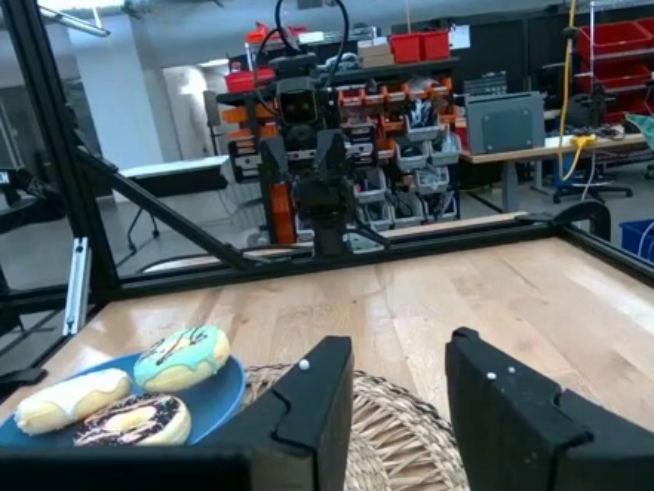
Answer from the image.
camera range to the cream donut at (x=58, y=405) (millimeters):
366
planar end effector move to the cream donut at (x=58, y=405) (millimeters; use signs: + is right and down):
[-238, 172]
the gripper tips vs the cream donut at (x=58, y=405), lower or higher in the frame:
higher
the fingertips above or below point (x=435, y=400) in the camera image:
above
